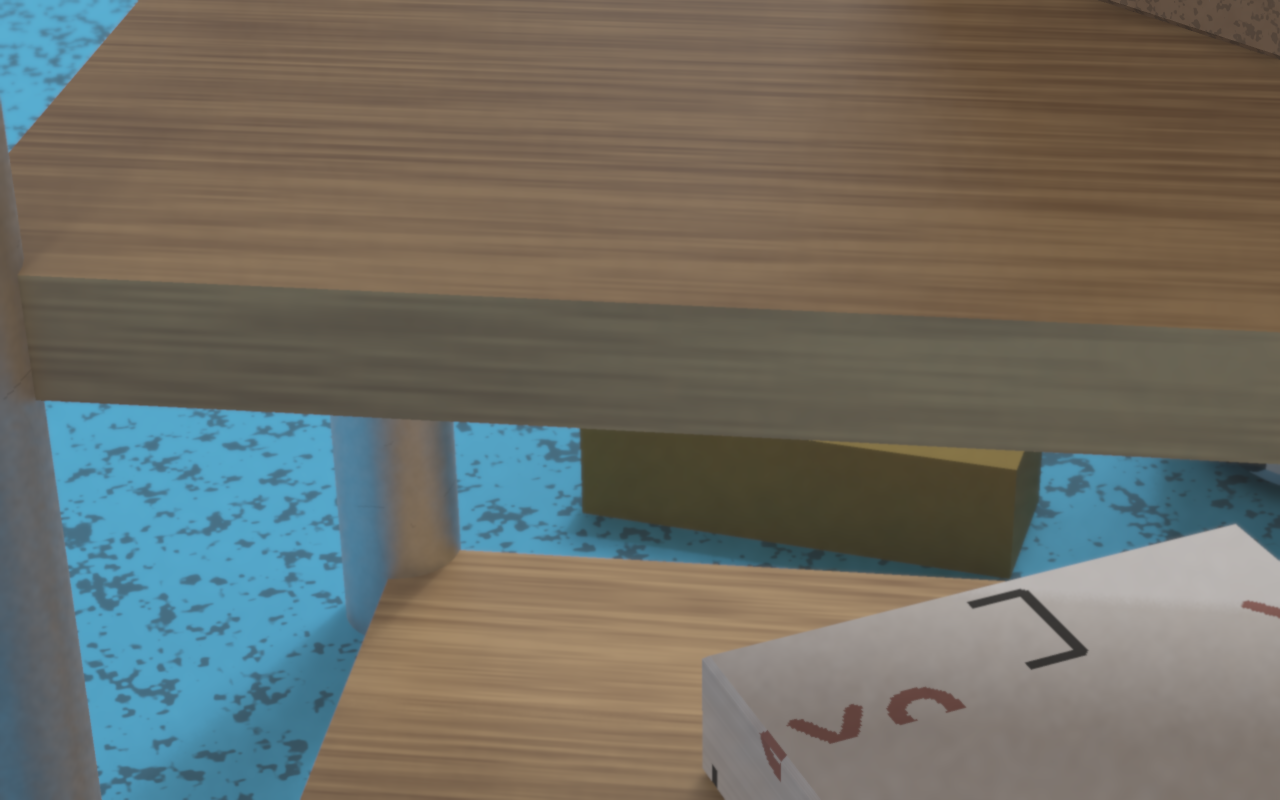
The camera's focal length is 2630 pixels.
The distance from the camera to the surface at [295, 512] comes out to 46.6 centimeters.
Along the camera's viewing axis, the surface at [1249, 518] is 45.8 centimeters out.
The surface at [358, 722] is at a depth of 38.9 centimeters.
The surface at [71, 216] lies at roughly 23.6 centimeters from the camera.
